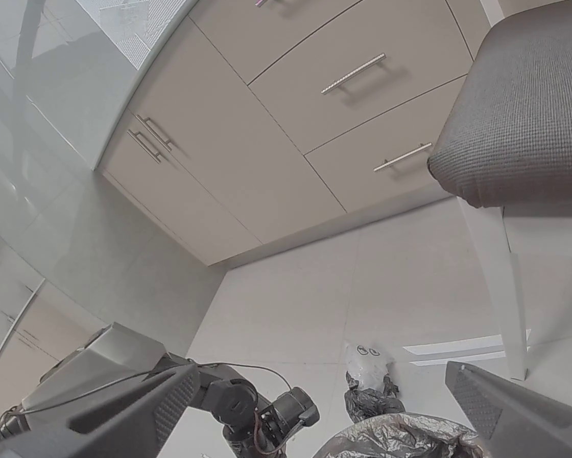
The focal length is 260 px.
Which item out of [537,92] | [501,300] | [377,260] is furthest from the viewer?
[377,260]

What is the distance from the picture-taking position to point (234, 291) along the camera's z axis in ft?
3.775

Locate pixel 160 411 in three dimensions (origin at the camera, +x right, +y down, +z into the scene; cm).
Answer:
(-3.9, 5.3, 6.6)

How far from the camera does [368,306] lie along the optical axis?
2.067ft

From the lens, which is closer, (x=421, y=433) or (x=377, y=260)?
(x=421, y=433)

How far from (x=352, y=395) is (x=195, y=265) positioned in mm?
996

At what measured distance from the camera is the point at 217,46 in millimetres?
532

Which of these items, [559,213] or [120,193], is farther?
[120,193]

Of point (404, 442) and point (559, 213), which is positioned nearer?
point (559, 213)

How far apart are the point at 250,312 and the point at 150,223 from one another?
595mm

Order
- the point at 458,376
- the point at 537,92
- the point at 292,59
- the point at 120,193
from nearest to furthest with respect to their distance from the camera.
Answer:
the point at 458,376
the point at 537,92
the point at 292,59
the point at 120,193

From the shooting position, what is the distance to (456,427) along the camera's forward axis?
0.168m

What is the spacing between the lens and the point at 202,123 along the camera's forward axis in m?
0.700

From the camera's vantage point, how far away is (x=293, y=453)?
476 millimetres

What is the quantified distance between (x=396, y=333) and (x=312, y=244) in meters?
0.521

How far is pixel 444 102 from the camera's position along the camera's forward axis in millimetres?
469

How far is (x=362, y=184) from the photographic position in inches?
27.16

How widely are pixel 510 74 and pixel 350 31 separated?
423mm

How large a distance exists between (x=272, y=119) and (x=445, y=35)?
42.6 centimetres

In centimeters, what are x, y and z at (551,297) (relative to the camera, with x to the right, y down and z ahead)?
(48.1, 12.5, 33.2)

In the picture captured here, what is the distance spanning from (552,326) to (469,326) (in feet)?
0.523

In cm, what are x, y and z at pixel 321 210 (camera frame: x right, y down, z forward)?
(10.8, -5.5, 80.1)

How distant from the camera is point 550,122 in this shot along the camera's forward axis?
7.6 centimetres
